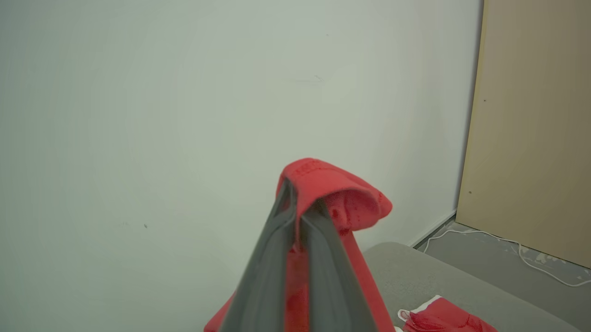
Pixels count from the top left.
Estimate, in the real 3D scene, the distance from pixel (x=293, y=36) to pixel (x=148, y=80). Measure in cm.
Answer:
32 centimetres
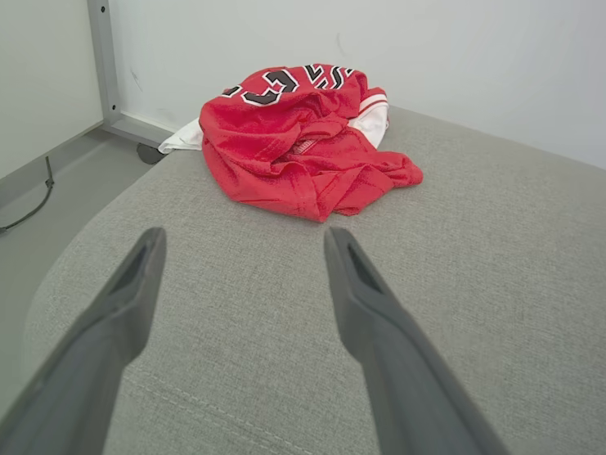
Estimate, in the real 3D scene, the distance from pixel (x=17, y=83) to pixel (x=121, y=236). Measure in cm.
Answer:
57 centimetres
